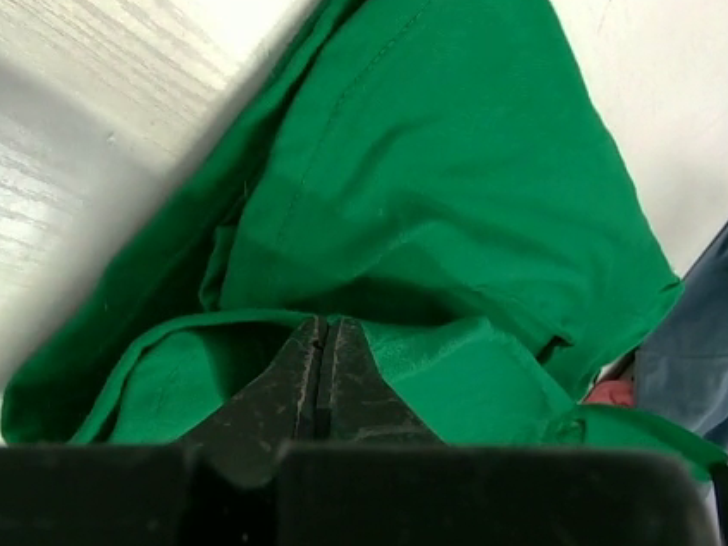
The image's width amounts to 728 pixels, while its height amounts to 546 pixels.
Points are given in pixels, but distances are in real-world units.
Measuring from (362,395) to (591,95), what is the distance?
24.5 cm

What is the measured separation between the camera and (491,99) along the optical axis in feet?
0.754

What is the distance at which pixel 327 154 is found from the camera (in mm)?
185

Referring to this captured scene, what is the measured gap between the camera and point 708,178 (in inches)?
20.89

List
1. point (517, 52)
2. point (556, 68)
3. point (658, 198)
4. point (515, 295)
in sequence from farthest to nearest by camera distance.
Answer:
1. point (658, 198)
2. point (515, 295)
3. point (556, 68)
4. point (517, 52)

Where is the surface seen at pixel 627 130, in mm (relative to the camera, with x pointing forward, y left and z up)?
(353, -138, 75)

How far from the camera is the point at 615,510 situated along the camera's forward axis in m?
0.033

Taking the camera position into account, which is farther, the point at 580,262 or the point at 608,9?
the point at 580,262

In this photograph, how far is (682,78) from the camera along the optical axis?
360 millimetres

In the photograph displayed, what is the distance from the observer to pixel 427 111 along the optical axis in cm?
21.0

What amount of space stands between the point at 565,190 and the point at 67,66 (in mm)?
235

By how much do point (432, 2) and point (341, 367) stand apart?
108 mm

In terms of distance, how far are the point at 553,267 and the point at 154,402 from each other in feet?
0.762

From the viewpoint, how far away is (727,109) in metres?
0.453

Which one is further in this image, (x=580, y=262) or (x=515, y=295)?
(x=580, y=262)

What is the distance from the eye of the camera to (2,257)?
148mm

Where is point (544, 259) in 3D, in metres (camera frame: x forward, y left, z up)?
(0.340, -0.091, 0.007)

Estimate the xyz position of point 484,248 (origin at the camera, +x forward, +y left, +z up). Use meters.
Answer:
(0.279, -0.049, 0.010)

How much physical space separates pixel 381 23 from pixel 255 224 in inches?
2.39

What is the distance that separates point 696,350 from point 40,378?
28.05 inches

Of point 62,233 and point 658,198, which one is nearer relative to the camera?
point 62,233

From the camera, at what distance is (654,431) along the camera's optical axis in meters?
0.554

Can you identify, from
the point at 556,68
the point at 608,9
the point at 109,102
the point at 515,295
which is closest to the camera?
the point at 109,102
